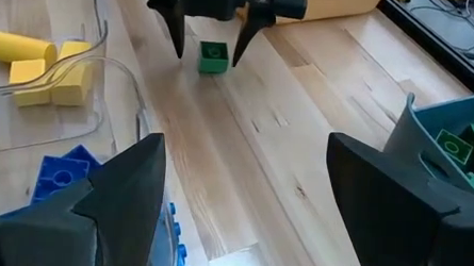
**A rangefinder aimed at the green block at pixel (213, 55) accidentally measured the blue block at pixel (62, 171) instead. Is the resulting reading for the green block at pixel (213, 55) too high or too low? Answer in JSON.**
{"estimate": "too low"}

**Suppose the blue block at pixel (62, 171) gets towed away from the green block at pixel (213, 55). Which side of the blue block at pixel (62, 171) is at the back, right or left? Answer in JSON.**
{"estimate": "right"}

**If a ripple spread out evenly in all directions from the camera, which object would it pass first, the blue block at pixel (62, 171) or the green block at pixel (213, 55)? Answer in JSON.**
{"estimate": "the blue block"}

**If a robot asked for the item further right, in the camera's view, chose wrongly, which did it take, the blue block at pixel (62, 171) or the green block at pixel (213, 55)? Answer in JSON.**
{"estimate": "the blue block"}

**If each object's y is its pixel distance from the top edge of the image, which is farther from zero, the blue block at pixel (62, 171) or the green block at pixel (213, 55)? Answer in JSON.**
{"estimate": "the blue block"}

